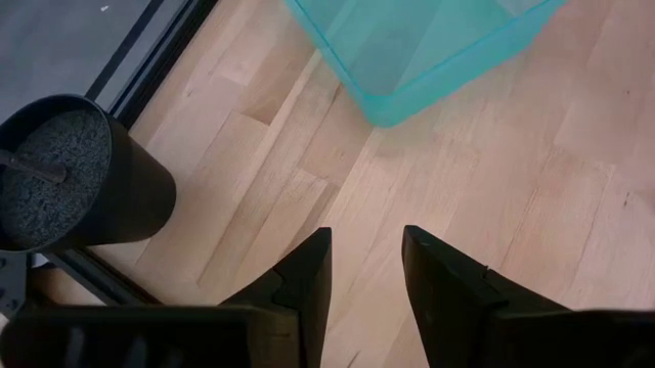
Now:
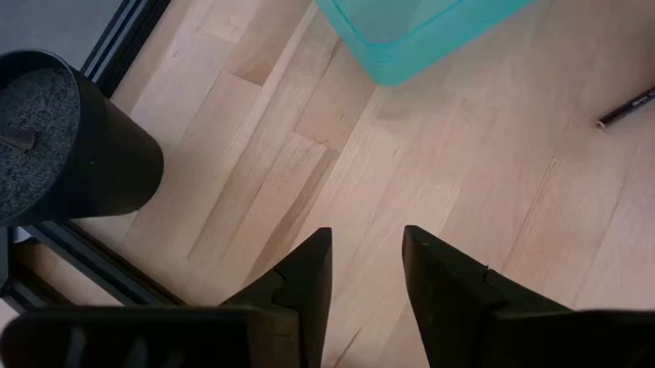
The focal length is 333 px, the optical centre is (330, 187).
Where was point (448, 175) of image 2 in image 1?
[439, 208]
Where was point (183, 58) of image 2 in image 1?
[197, 98]
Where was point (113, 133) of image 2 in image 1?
[136, 168]
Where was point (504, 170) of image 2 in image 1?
[488, 204]
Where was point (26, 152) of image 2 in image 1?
[57, 185]
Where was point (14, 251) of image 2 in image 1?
[31, 275]
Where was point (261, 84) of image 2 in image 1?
[268, 123]
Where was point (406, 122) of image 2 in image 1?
[401, 160]
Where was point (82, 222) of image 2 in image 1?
[98, 249]
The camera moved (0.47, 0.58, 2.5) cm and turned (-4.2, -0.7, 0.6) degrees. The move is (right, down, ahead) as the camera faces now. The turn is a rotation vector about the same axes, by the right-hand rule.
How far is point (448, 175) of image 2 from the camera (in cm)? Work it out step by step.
Same point in image 1: (439, 208)
Lens distortion: small
With the camera's turn undone = (439, 208) rotated by (4.2, 0.7, -0.6) degrees = (443, 182)
Parallax in y = 182 - 175 = 7 px, too small to triangulate
Depth by eye ≈ 24.7 cm
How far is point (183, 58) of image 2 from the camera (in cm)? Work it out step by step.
Same point in image 1: (197, 98)
Lens distortion: small
With the camera's turn undone = (197, 98) rotated by (4.2, 0.7, -0.6) degrees = (198, 73)
Parallax in x = 198 - 183 = 15 px
Pixels from centre = 198 - 330 = -132 px
Depth = (focal length × move right - pixels from centre × move ahead) / parallax = (333 × 0.47 - (-132) × 2.5) / 15 = (156.51 - (-330)) / 15 = 486.51 / 15 = 32.4 cm
